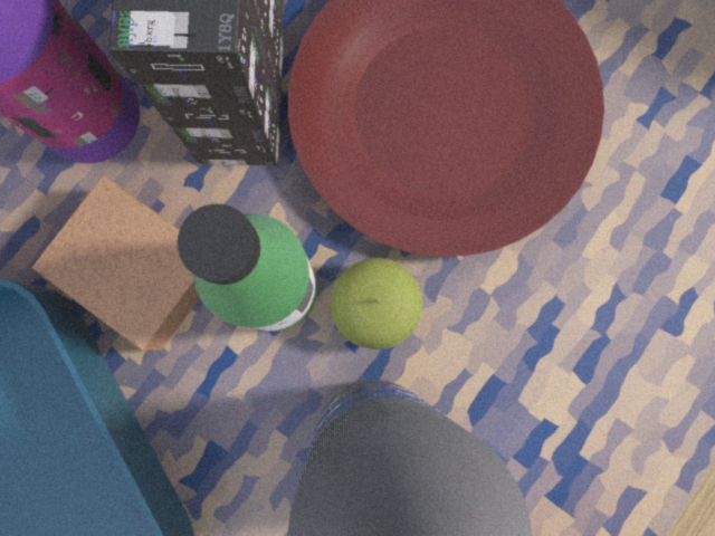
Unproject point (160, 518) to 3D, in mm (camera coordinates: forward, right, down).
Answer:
(407, -125, 158)

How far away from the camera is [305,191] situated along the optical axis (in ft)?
1.591

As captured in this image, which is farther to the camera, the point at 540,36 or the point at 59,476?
the point at 540,36

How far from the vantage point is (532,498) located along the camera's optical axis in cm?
46.4

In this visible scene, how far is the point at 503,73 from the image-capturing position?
19.49 inches

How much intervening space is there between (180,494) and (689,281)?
398 mm

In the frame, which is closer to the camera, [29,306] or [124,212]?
[124,212]

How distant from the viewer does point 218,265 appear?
0.246m

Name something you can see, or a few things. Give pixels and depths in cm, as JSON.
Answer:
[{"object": "plate", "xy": [446, 118], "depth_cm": 49.0}, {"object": "box", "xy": [122, 266], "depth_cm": 42.6}, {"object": "bottle", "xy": [247, 267], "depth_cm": 24.9}]

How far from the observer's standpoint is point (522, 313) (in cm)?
47.9

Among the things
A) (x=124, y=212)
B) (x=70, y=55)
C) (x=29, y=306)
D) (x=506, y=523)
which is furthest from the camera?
(x=29, y=306)

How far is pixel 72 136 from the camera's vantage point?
0.425m

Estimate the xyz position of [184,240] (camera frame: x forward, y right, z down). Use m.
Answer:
(0.246, -0.066, -0.010)

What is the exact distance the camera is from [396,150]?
48.6cm

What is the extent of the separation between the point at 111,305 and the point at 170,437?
0.108m

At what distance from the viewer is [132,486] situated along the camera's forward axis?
1.314 feet

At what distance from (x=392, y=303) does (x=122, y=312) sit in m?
0.178

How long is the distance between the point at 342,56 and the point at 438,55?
73 millimetres
